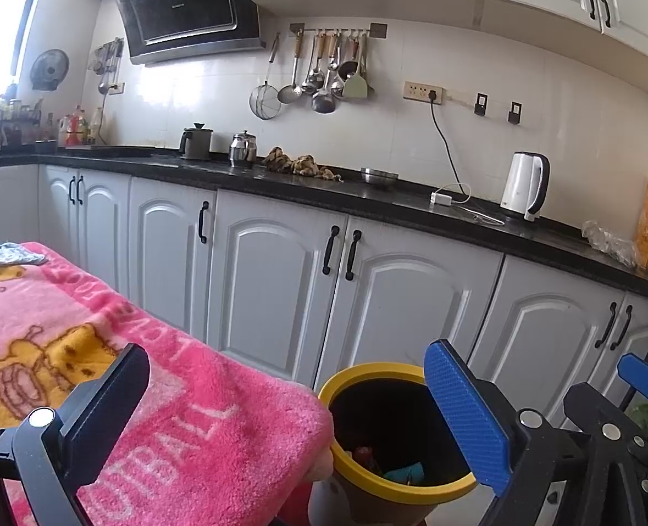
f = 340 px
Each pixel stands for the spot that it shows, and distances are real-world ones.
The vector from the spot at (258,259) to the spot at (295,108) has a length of 79 cm.
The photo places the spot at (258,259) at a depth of 94 cm.
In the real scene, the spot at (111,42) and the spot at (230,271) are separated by 199 cm, point to point.
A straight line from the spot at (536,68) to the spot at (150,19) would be 187 cm long.
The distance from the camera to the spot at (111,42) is 159 cm.
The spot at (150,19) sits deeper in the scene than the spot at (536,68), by 28 cm.
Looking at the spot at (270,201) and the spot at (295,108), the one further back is the spot at (295,108).
